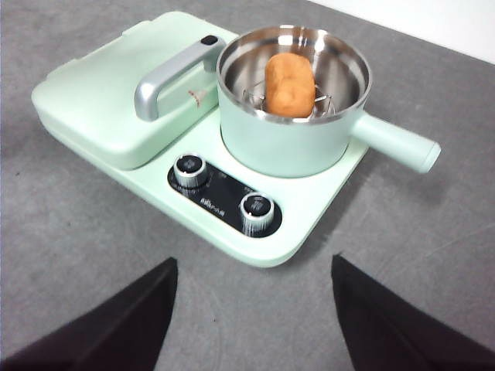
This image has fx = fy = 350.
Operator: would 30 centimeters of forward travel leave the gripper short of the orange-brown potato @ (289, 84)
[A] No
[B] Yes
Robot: [A] No
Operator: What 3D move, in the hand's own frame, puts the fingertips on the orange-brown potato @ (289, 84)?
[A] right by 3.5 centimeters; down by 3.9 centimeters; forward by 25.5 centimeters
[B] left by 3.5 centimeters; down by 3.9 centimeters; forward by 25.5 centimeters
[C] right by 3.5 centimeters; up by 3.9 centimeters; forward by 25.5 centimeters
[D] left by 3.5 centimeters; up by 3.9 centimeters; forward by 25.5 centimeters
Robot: [C] right by 3.5 centimeters; up by 3.9 centimeters; forward by 25.5 centimeters
